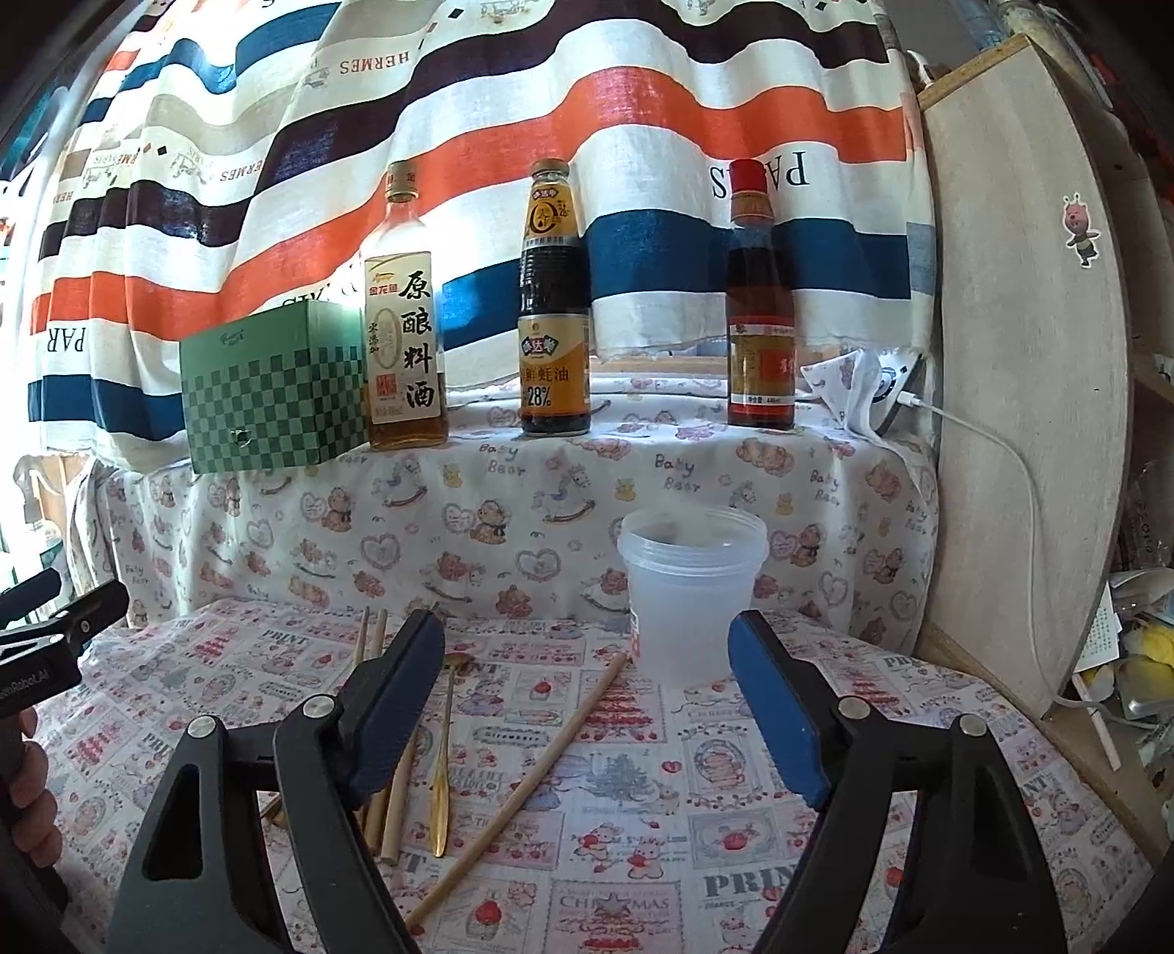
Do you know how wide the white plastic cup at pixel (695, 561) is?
It's about 3.0 in across.
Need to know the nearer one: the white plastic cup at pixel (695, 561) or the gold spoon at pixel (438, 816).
The gold spoon is closer to the camera.
